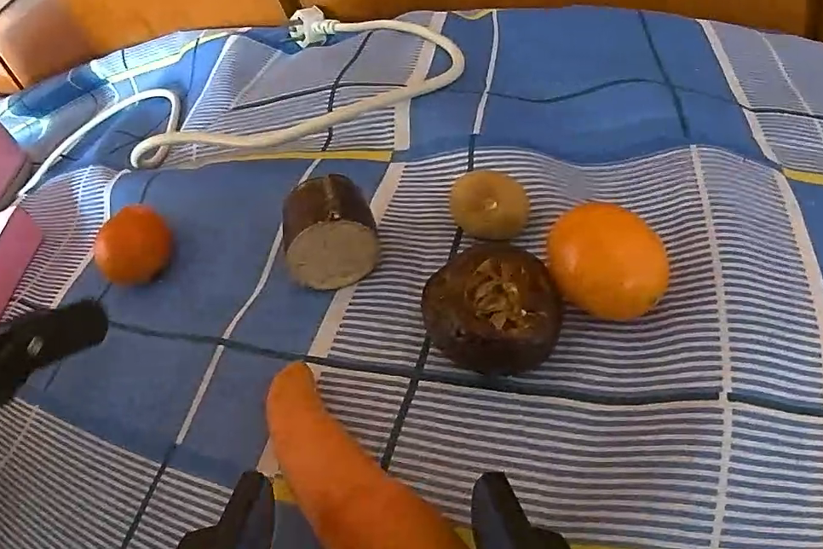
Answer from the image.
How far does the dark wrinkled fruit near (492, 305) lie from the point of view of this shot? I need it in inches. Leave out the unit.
6
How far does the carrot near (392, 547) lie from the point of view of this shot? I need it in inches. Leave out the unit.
4
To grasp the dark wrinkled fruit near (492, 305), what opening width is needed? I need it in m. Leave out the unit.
0.04
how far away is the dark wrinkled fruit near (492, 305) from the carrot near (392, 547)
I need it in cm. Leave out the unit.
7
